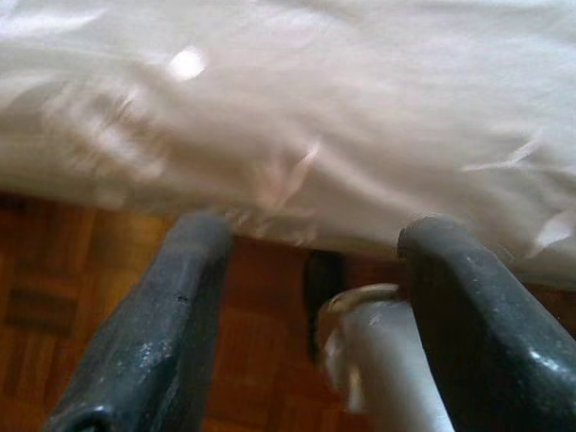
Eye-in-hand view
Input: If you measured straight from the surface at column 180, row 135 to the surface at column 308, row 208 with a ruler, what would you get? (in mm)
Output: Close to 98 mm.
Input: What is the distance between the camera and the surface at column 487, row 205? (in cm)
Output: Roughly 23.6 cm.
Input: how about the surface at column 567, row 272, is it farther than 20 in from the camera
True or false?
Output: False.
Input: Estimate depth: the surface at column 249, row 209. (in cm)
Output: Maybe 27.5 cm.
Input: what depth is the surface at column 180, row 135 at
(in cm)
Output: Its depth is about 24.7 cm.
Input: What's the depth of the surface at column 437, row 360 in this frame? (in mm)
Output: 83 mm from the camera.
